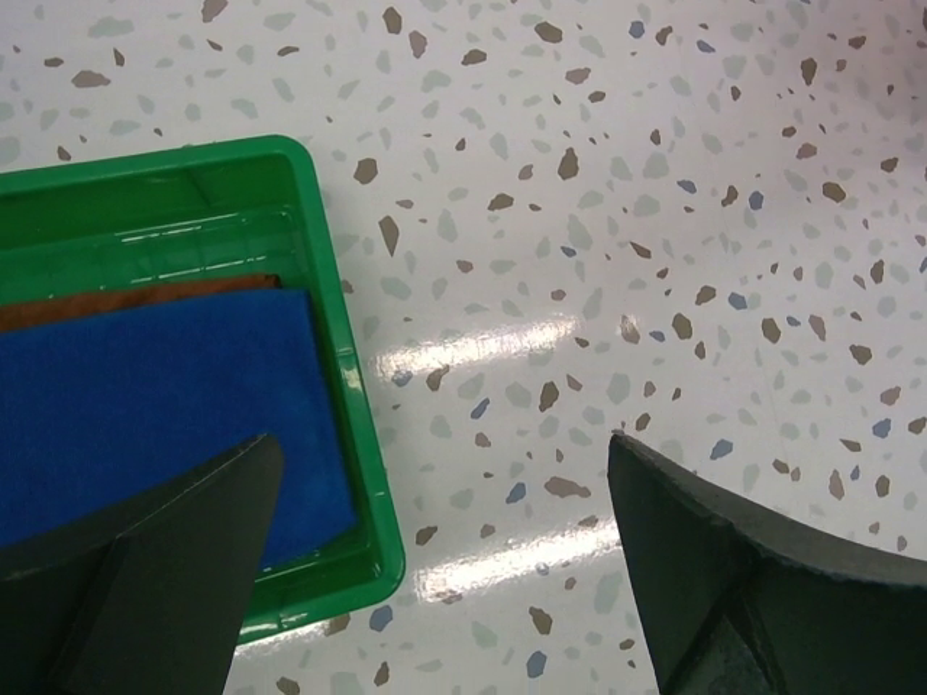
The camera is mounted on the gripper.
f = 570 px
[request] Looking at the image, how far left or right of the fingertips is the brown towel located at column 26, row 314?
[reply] In the left-right direction, the brown towel located at column 26, row 314 is displaced from the claw by 0.230 m to the left.
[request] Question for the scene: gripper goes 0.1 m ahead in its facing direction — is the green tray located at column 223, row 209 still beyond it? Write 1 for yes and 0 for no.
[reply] 1
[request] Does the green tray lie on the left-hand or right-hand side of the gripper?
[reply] In this image, the green tray sits on the gripper's left.
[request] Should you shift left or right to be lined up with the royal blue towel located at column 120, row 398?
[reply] For alignment with the royal blue towel located at column 120, row 398, the direction of travel is left.
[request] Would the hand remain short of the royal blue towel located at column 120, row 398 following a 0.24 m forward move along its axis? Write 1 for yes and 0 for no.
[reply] 0
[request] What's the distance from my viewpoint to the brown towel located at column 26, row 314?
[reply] Looking through the camera, the brown towel located at column 26, row 314 is about 0.299 m away.
